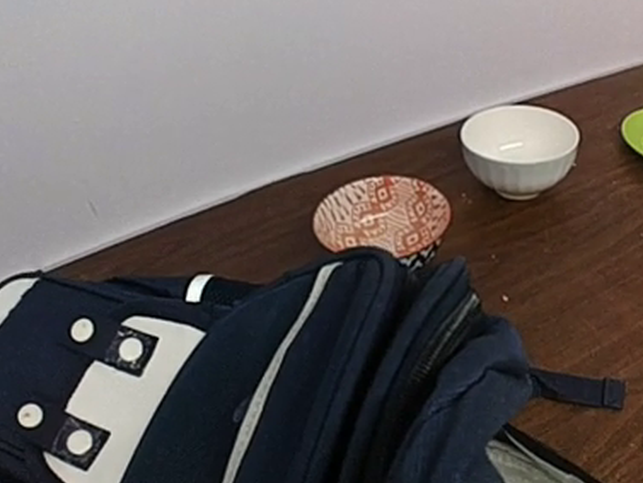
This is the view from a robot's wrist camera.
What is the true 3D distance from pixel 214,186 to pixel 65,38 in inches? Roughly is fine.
10 inches

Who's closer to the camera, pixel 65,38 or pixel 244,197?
pixel 65,38

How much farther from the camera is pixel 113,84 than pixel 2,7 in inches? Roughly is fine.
3 inches

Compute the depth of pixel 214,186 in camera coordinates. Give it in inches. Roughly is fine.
26 inches

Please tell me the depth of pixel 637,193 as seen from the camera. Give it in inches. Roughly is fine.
21 inches

